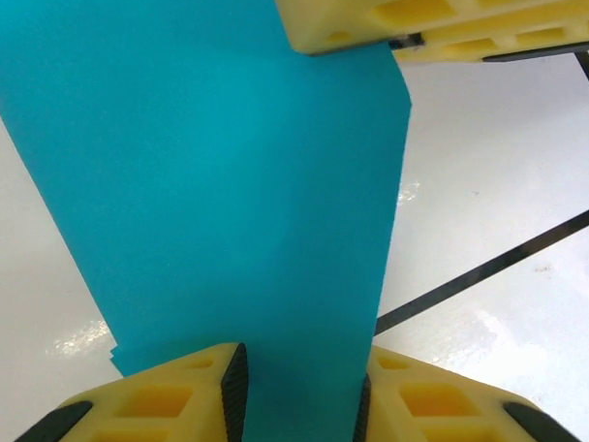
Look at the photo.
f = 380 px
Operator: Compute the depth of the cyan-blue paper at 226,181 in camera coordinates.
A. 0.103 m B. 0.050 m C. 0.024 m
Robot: A.
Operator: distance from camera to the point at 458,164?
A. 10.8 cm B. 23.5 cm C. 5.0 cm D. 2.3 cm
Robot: A.
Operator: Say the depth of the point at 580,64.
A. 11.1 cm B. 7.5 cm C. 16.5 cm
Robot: A.
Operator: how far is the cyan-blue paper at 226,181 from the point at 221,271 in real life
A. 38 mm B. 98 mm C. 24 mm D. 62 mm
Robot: C.
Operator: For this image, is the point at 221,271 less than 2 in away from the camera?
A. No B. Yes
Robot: A.
